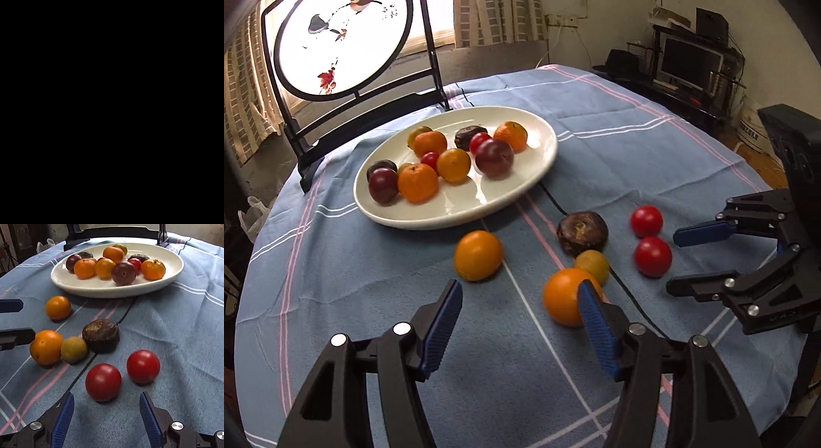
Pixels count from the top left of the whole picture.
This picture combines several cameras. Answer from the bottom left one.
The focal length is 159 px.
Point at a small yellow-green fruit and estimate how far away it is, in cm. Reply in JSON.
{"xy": [74, 349], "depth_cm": 15.7}
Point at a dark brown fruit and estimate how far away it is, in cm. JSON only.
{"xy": [100, 334], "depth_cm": 16.1}
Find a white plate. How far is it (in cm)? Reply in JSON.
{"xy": [168, 280], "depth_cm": 19.6}
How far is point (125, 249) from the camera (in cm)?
30.1
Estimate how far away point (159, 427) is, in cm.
7.6
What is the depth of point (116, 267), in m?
0.219
